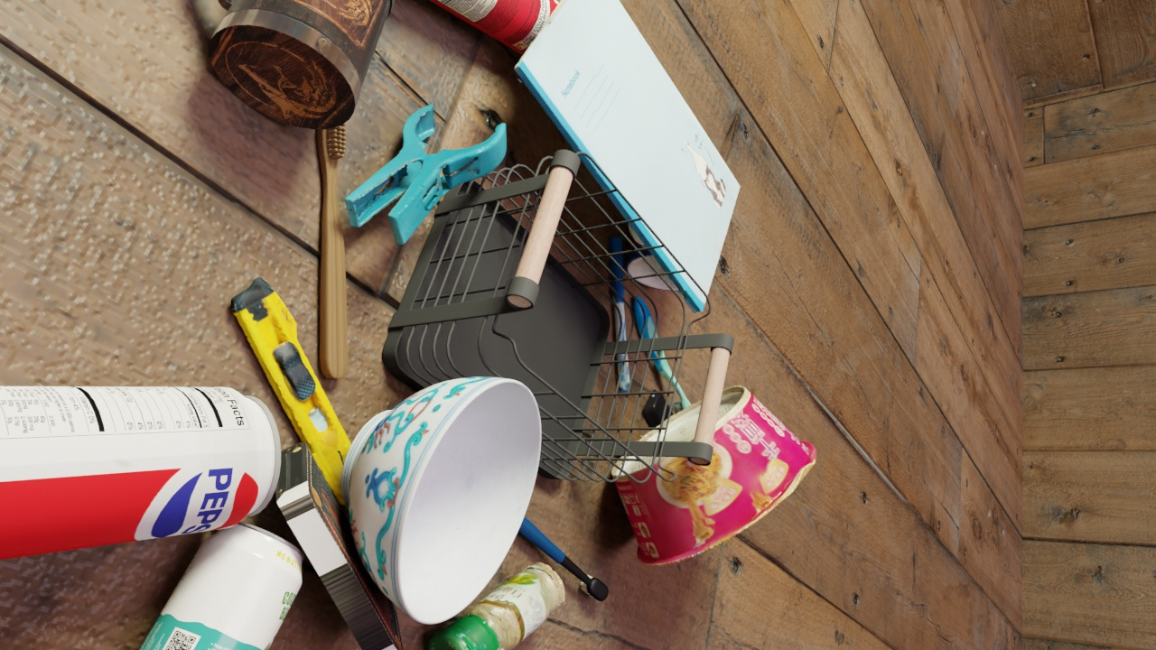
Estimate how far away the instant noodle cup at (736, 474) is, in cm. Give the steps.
Opposite edges: (637, 555), (808, 442)
Actual size ≈ 17.6 cm
Size in pixels = sqrt((808 - 637)^2 + (555 - 442)^2) = 205 px
Focal length ≈ 830 px
Depth = focal length * actual size / size in pixels = 830 * 17.6 / 205 = 71.3 cm
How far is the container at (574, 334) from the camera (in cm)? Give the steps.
Opposite edges: (416, 259), (711, 451)
Actual size ≈ 25.5 cm
Size in pixels = sqrt((711 - 416)^2 + (451 - 259)^2) = 352 px
Depth = focal length * actual size / size in pixels = 830 * 25.5 / 352 = 60.1 cm
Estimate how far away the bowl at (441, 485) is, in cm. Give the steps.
Opposite edges: (441, 382), (441, 623)
Actual size ≈ 14.2 cm
Size in pixels = 623 - 382 = 241 px
Depth = focal length * actual size / size in pixels = 830 * 14.2 / 241 = 48.9 cm
